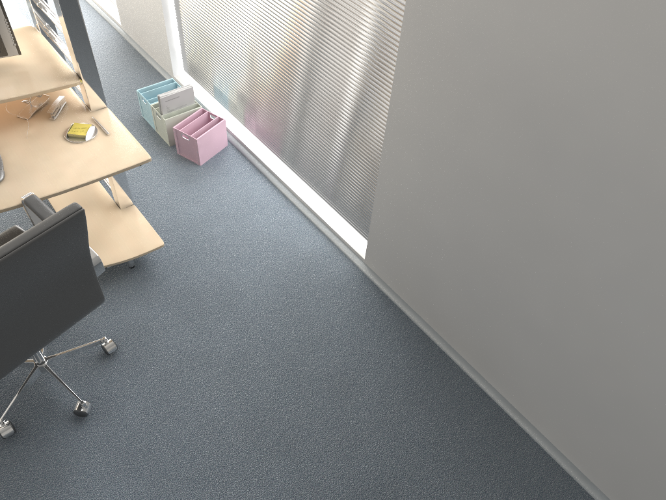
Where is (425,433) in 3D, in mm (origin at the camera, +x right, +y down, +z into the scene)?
(385, 764, 2397)

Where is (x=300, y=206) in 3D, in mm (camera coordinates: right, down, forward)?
(-179, -240, 3203)

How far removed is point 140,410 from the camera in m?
2.39

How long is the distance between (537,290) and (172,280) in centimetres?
171

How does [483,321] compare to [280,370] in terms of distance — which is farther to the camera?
[280,370]

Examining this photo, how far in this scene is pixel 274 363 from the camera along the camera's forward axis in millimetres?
2569

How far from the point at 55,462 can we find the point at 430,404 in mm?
1523

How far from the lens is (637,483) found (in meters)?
2.07

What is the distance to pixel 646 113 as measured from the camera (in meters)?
1.46

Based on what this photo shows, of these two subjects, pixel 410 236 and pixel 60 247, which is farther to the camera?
pixel 410 236

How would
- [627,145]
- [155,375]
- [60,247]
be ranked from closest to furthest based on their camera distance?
1. [627,145]
2. [60,247]
3. [155,375]

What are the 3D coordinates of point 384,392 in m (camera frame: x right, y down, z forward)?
(0.22, 0.62, 2.51)

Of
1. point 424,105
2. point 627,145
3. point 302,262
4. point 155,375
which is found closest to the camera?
point 627,145

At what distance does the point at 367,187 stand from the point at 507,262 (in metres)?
0.87

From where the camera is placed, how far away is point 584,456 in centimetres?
224

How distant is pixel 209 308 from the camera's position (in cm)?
274

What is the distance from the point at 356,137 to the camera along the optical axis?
8.66 ft

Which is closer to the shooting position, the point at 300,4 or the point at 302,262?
the point at 300,4

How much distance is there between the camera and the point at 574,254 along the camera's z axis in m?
1.84

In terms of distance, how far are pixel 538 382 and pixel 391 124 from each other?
117 centimetres

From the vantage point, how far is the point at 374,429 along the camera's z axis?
2397 mm

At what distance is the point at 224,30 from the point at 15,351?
207 cm

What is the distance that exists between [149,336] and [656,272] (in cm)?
204
